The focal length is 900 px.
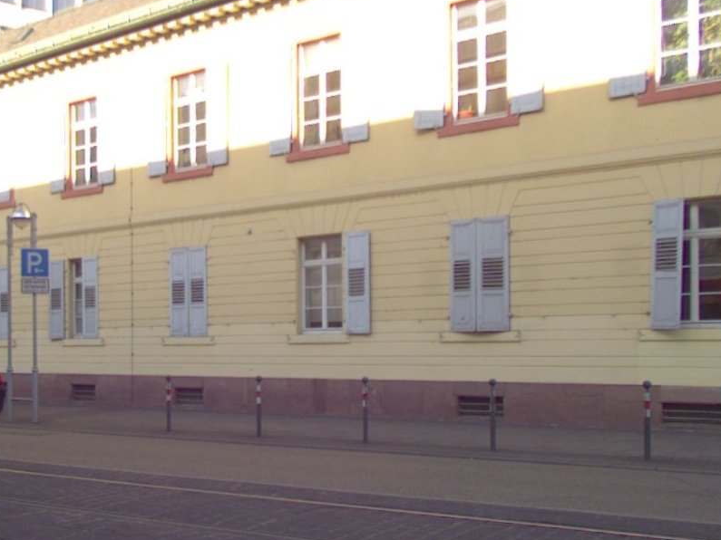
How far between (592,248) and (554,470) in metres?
5.74

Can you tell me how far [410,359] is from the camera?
17.8 meters

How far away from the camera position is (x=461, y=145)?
17565mm

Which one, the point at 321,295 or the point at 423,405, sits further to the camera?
the point at 321,295

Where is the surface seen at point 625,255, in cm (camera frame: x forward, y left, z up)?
(1608, -429, 19)

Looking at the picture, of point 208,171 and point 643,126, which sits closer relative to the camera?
point 643,126

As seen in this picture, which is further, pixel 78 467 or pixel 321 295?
pixel 321 295

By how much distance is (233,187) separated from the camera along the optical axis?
66.1ft

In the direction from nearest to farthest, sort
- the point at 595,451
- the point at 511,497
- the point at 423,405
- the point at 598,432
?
the point at 511,497 < the point at 595,451 < the point at 598,432 < the point at 423,405

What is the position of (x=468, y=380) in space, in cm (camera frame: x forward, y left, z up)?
(1723, -194, -199)

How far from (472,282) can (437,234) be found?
3.90 ft

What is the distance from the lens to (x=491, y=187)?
17254 mm

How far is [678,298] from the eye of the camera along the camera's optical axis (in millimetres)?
15378

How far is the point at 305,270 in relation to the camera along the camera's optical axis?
19359 millimetres

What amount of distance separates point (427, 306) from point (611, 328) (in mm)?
3326

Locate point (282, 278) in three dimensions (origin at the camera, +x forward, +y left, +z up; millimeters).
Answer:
(19322, 1663, -182)

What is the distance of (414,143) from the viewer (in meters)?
18.1

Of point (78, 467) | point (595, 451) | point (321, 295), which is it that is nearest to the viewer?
point (78, 467)

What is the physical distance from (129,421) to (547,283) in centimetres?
861

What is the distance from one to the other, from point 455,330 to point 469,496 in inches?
327

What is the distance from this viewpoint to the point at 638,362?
15840 millimetres

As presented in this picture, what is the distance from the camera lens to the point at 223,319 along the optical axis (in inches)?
792

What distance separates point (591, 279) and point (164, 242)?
383 inches
